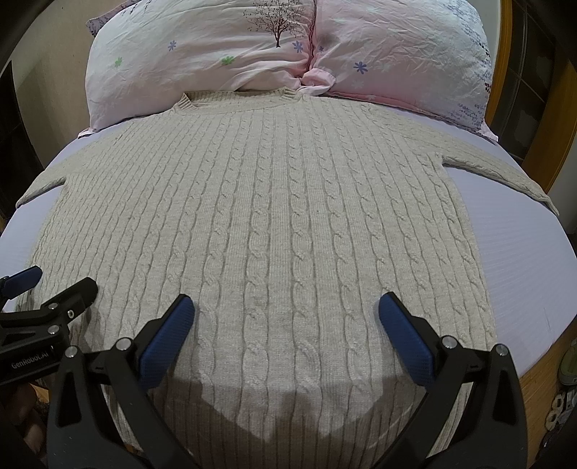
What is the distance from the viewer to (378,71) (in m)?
0.299

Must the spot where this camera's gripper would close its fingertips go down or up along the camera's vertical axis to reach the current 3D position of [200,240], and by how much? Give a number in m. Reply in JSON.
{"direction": "up", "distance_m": 0.035}

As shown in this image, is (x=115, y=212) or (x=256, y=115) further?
(x=256, y=115)

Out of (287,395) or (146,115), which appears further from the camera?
(146,115)

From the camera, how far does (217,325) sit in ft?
0.366

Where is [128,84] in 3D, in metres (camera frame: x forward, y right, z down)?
(0.266, -0.304, -0.295)

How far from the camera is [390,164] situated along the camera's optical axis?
21.0 centimetres

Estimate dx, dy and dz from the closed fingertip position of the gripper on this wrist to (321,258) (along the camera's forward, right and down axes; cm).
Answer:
(1.1, 2.1, -2.4)

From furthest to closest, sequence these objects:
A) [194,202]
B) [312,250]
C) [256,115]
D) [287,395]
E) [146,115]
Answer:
[146,115], [256,115], [194,202], [312,250], [287,395]

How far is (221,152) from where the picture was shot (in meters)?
0.215

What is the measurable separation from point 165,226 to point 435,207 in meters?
0.234

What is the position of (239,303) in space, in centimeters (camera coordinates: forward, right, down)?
(12.0, -2.7, 3.8)

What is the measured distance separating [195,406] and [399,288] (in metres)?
0.139

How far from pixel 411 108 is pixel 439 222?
1.128ft

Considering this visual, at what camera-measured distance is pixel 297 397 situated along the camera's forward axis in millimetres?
90

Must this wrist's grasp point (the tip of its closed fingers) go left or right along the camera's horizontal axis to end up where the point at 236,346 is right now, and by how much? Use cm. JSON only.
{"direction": "left", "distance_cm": 2.8}

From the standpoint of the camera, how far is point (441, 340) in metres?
0.065

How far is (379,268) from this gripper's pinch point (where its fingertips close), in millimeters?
62

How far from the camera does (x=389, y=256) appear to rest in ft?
0.463

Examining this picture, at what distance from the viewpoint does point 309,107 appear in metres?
0.302

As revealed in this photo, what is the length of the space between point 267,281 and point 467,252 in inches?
6.49

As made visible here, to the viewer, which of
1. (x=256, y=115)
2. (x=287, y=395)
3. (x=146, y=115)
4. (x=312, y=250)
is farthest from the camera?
(x=146, y=115)

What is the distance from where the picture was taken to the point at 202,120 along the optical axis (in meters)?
0.277

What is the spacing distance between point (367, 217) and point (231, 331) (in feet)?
0.415

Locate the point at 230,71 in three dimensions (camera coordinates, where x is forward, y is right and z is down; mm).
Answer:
(301, -99, -292)

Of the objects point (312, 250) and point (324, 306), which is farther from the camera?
point (312, 250)

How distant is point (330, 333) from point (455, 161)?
0.289m
